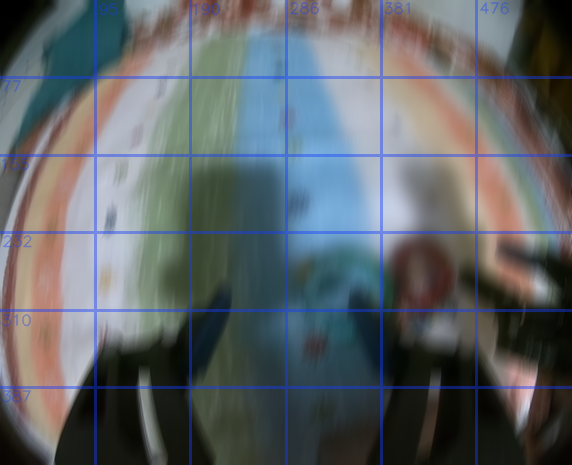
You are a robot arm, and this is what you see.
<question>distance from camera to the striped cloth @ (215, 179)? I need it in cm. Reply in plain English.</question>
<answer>In this image, the depth of the striped cloth @ (215, 179) is roughly 18.8 cm.</answer>
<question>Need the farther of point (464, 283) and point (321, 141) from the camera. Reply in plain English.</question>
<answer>Between point (464, 283) and point (321, 141), the object deeper in the scene is point (321, 141).</answer>
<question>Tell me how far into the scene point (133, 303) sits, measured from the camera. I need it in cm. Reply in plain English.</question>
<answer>The distance between the camera and point (133, 303) comes out to 14.3 cm.</answer>
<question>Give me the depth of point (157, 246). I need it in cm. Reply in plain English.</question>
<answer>The camera sees point (157, 246) at a depth of 16.1 cm.</answer>
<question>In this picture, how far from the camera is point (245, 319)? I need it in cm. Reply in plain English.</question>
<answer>From the lens, point (245, 319) is about 15.1 cm away.</answer>
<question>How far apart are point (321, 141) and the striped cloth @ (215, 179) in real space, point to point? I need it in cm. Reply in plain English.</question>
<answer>Between point (321, 141) and the striped cloth @ (215, 179), the distance is 11.3 cm.</answer>
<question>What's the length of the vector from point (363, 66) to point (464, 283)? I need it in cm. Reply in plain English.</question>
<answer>Straight-line distance, point (363, 66) to point (464, 283): 37.8 cm.</answer>
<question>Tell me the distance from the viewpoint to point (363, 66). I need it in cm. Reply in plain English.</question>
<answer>Point (363, 66) sits 28.9 cm from the camera.</answer>
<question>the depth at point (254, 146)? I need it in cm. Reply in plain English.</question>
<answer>By my estimate, point (254, 146) is 20.5 cm from the camera.</answer>
